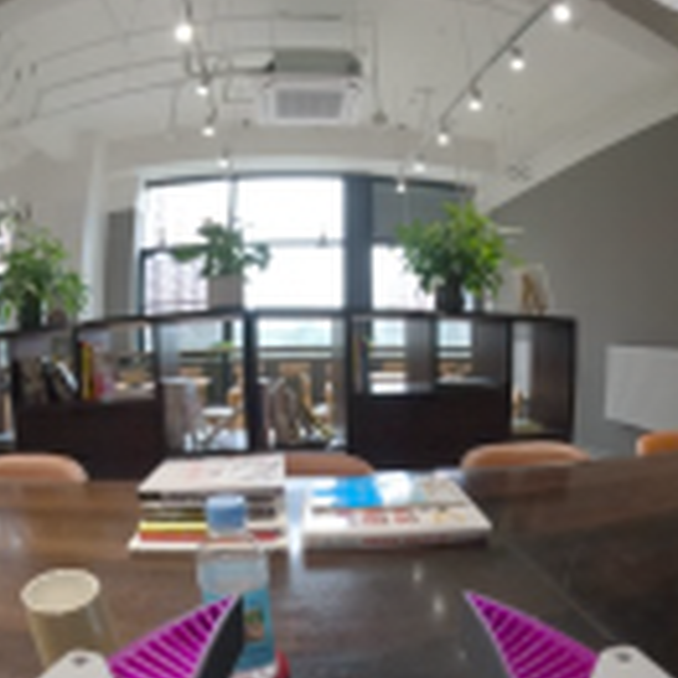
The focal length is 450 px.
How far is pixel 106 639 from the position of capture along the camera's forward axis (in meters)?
0.29

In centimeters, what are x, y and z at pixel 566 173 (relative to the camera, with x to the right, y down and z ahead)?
(245.8, -194.7, 431.4)

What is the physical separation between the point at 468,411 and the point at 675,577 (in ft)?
4.76

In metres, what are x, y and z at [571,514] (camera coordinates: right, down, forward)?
(0.413, 0.292, 0.677)

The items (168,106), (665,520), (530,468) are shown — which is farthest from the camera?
(168,106)

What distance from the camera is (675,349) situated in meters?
2.85

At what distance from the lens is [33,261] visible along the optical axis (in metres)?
1.71

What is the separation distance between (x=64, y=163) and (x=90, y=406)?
17.097 feet

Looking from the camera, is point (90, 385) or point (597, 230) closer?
point (90, 385)

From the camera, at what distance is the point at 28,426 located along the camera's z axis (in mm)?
1589

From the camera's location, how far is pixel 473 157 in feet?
19.21

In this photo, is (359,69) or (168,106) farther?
(168,106)

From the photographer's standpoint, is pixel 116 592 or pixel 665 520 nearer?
pixel 116 592

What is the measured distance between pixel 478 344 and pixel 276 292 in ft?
14.12

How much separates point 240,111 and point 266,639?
598.5 cm

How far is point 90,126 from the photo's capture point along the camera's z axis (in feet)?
15.81

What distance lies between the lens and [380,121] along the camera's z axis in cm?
351.5

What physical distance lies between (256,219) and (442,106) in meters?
2.94

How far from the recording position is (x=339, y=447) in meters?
1.81

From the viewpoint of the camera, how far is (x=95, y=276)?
5.57m

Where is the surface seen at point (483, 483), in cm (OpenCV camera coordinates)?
(30.9, 29.8, 89.1)

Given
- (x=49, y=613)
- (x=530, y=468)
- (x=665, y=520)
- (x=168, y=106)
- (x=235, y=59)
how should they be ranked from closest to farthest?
(x=49, y=613) → (x=665, y=520) → (x=530, y=468) → (x=235, y=59) → (x=168, y=106)

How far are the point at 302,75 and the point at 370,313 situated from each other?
7.923 feet
